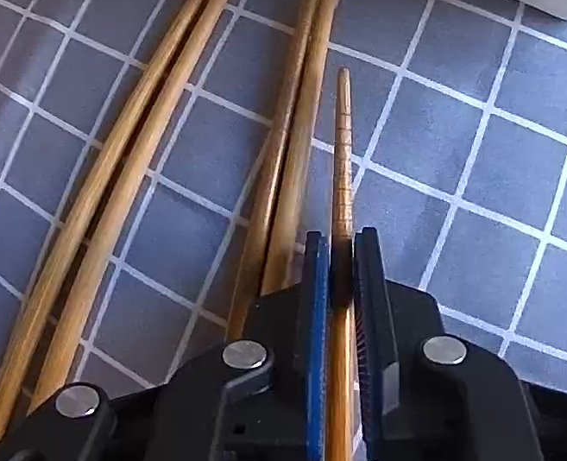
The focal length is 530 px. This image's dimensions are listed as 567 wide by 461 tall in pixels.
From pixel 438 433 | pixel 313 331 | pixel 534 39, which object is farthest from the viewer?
pixel 534 39

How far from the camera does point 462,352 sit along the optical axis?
0.261ft

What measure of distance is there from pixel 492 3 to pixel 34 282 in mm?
156

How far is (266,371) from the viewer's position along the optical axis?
8.3 cm

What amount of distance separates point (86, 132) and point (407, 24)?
0.097 meters

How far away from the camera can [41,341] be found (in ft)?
0.476

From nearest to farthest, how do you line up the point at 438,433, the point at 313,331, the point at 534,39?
the point at 438,433, the point at 313,331, the point at 534,39

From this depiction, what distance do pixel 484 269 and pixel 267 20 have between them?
0.293 ft

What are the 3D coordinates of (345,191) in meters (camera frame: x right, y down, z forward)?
(0.015, -0.009, 0.126)

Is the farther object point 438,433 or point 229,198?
point 229,198

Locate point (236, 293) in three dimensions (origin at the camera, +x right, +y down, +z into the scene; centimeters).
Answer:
(-1.2, 1.6, 13.3)

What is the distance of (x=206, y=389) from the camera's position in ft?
0.248

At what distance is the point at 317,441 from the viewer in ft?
0.246

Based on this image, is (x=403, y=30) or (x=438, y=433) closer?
(x=438, y=433)

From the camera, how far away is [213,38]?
0.470 ft

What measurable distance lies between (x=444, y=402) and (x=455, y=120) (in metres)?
0.079

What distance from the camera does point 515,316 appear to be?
122 mm

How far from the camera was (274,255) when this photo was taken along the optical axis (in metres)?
0.130

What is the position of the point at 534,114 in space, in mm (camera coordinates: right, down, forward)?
(65, -28, 125)

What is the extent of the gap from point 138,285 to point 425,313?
0.264 ft

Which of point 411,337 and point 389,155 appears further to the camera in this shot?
point 389,155

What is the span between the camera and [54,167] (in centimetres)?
14.9
